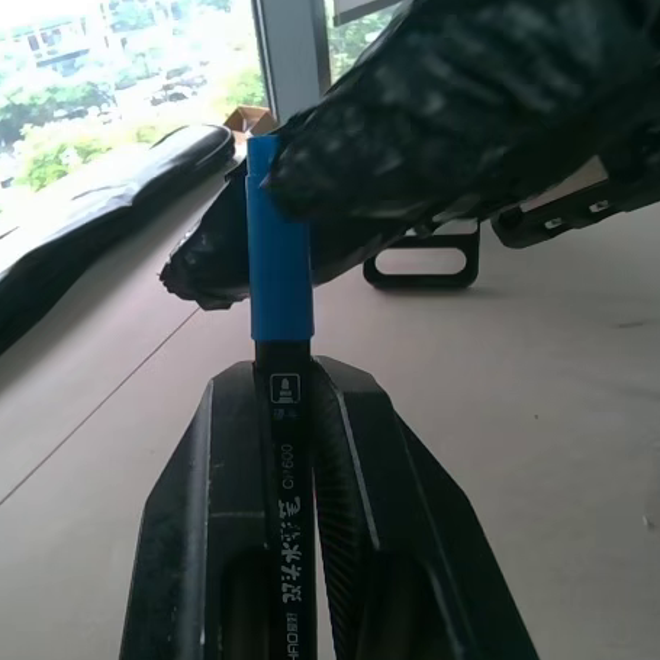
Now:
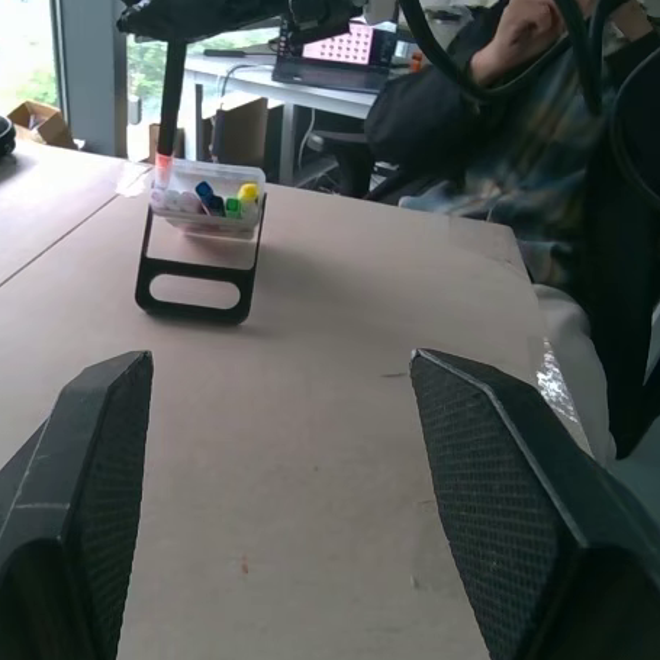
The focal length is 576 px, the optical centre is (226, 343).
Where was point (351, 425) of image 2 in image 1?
[579, 377]
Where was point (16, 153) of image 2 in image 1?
[236, 157]
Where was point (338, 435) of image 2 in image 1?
[565, 386]
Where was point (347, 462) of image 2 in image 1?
[574, 410]
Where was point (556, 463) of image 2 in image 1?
on the gripper
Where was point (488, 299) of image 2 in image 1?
out of view
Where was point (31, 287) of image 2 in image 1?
hidden
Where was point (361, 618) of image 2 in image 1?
[589, 549]
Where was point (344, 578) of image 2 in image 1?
[570, 513]
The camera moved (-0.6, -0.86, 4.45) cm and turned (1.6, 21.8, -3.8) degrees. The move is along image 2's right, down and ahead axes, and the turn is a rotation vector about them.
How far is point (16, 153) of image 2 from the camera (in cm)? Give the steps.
Same point in image 1: (236, 157)
Lens distortion: small
With the camera's turn undone = (236, 157) rotated by (-1.6, -21.8, 3.8) degrees = (21, 157)
Shift in x = 21 - 16 = 5 px, too small to triangulate
Estimated depth ≈ 62.9 cm
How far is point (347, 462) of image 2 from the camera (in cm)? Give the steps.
Same point in image 1: (574, 410)
Lens distortion: small
With the camera's turn undone = (574, 410) rotated by (-1.6, -21.8, 3.8) degrees = (317, 430)
Shift in y = 430 - 462 = -32 px
Pixels from centre = 430 - 343 = 87 px
Depth = (focal length × move down - pixels from centre × move ahead) / shift = (576 × (-0.86) - 87 × 4.45) / (-32) = (-495.36 - 387.15) / (-32) = -882.51 / (-32) = 27.6 cm
